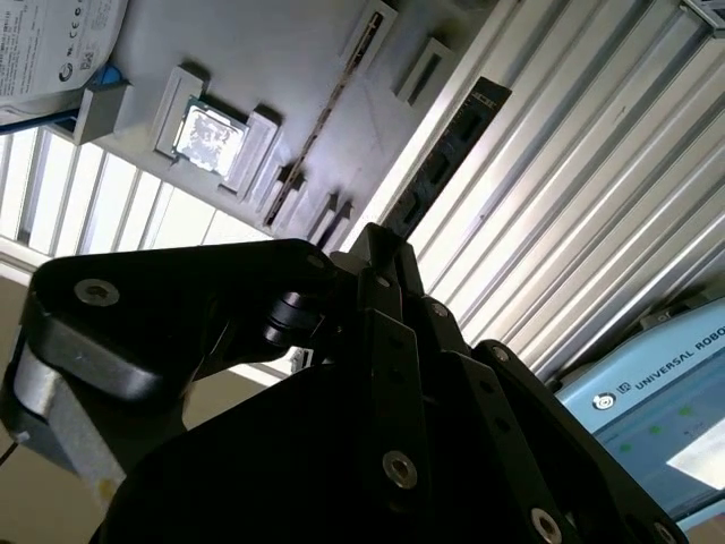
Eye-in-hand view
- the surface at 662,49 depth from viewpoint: 0.253 m
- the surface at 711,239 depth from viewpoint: 0.310 m
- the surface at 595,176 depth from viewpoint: 0.290 m
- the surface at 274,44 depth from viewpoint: 0.251 m
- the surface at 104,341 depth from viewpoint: 0.066 m
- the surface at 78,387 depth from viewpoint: 0.068 m
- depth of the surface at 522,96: 0.267 m
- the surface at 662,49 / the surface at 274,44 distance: 0.221 m
